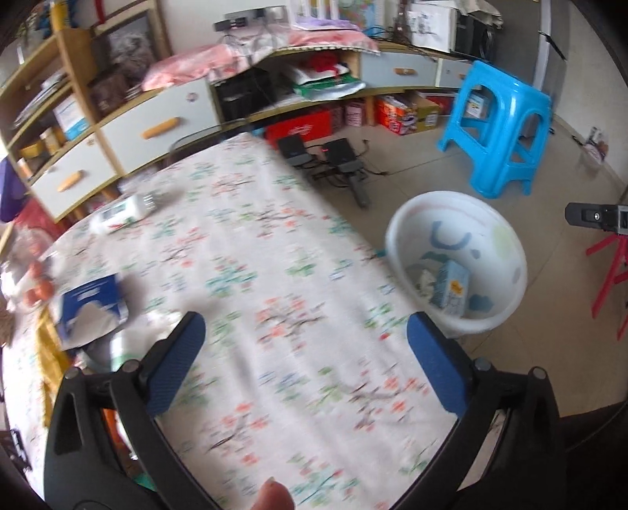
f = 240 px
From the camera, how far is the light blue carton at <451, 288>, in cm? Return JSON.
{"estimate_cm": 31.1}

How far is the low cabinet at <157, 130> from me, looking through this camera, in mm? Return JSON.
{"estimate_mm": 572}

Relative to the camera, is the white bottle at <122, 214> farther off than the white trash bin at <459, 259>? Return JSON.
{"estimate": false}

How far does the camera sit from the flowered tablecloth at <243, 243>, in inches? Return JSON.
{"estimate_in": 9.7}

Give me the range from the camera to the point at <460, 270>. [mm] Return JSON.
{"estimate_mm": 331}

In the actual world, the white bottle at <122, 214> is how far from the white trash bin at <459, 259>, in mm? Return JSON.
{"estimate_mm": 522}

